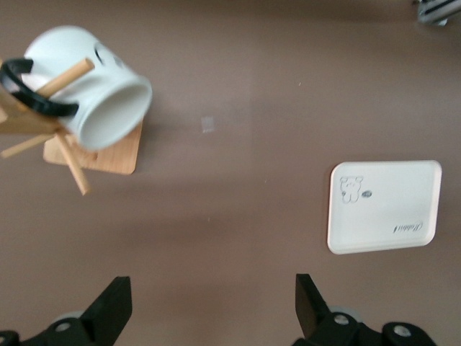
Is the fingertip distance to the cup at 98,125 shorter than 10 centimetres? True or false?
False

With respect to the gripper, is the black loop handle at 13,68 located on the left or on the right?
Left.

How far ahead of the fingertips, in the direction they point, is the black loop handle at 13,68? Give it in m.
0.074 metres.

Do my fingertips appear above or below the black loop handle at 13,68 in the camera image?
Below.

